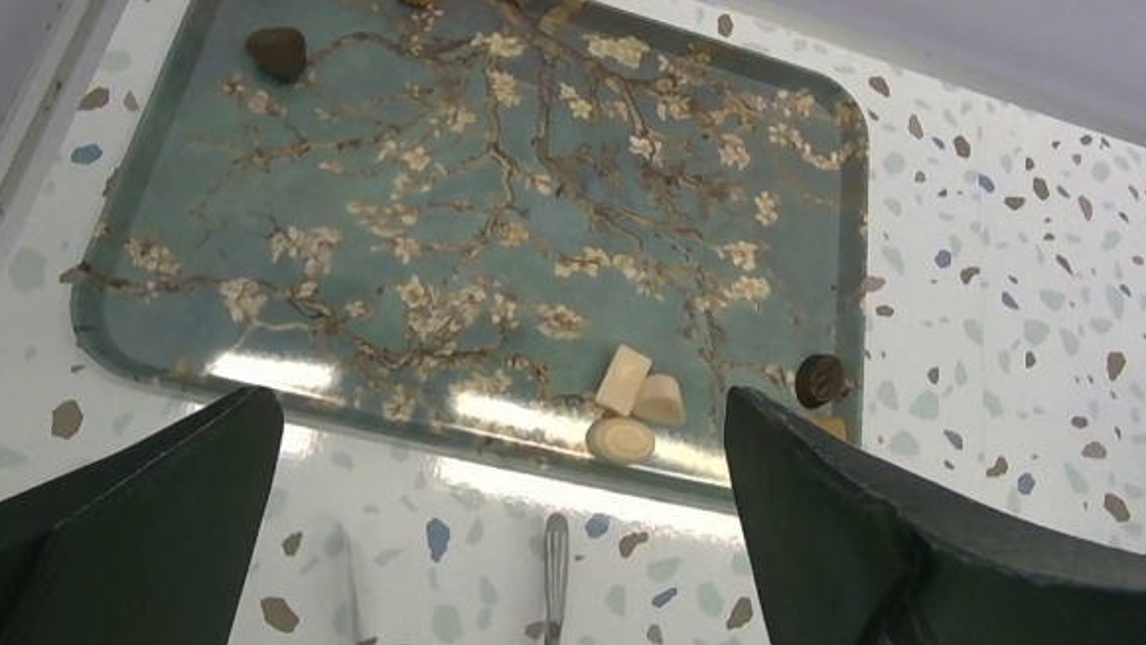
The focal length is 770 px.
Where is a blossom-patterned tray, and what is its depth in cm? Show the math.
Position in the image: (509, 180)
Edge pixels: (141, 124), (861, 339)
Span in the image = sqrt((861 - 141)^2 + (339 - 124)^2) = 751 px
Actual span: about 44.8 cm
Depth = focal length * actual span / span in the image = 770 * 44.8 / 751 = 45.9 cm
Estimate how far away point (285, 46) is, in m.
0.447
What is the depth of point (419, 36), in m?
0.491
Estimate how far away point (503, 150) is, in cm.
47.9
